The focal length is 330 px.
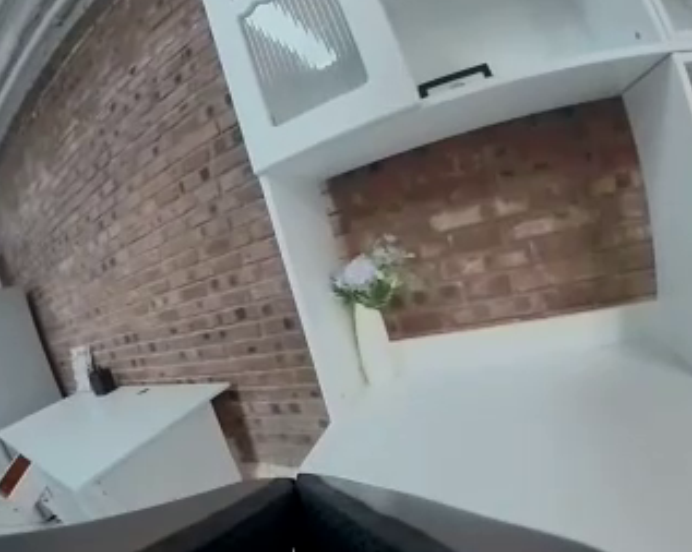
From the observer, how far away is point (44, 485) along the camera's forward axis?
0.893 meters

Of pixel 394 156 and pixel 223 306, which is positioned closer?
pixel 394 156

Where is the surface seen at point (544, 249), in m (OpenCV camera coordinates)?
(0.443, -0.064, 0.698)

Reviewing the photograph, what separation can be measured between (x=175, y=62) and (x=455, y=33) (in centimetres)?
83.9

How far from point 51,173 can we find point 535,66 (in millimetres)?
1884

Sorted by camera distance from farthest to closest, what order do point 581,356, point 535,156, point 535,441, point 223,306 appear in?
point 223,306, point 535,156, point 581,356, point 535,441

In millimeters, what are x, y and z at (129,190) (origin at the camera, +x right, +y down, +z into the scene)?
(-785, -333, 1057)

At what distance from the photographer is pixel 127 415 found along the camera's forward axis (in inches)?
36.20

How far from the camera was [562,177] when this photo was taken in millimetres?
660

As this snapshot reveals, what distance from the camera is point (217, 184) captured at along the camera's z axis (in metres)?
0.934

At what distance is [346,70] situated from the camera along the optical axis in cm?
47.0

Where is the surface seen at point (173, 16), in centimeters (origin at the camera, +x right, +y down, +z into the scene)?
(-53.7, -88.2, 86.7)

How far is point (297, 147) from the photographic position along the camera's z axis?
51.6cm

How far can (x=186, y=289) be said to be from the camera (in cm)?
105.3

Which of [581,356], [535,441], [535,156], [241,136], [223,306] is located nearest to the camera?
[535,441]

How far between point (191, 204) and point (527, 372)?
102.0 centimetres

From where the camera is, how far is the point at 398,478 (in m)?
0.420

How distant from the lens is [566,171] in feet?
2.148

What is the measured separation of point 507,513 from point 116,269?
56.94 inches

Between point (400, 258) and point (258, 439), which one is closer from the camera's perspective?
point (400, 258)

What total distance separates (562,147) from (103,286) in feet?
5.412

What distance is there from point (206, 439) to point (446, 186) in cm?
99.1
